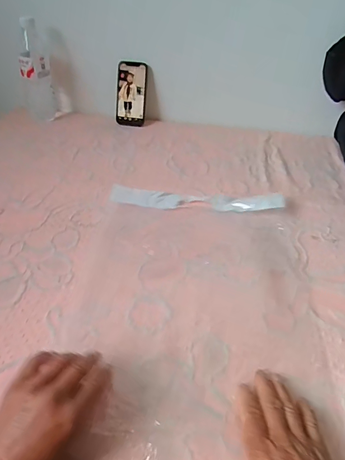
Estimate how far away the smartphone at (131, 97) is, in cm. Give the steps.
Edges: (133, 61), (129, 126)
Real size across the view ≈ 16.1 cm
Apparent size = √((133 − 129)² + (126 − 61)²) = 65 px
Focal length ≈ 360 px
Distance = focal length × real size ÷ apparent size = 360 × 16.1 ÷ 65 = 89.2 cm
